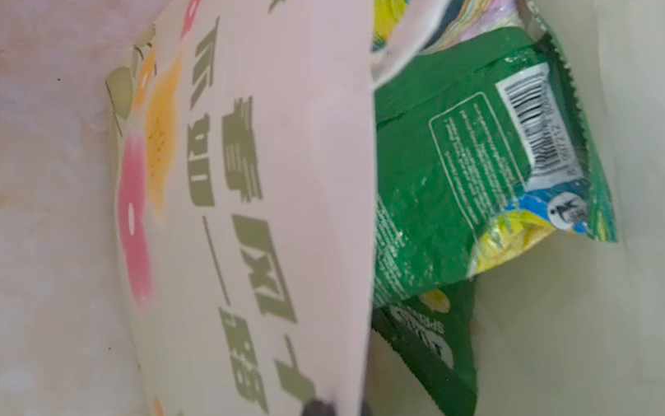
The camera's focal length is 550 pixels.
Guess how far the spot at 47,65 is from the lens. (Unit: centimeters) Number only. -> 31.5
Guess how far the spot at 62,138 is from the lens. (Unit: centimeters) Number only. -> 31.4
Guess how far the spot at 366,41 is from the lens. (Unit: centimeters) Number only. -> 7.9
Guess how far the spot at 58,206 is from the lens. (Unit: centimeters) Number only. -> 31.0
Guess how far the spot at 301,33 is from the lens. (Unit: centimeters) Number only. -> 9.3
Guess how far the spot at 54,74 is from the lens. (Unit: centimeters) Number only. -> 31.6
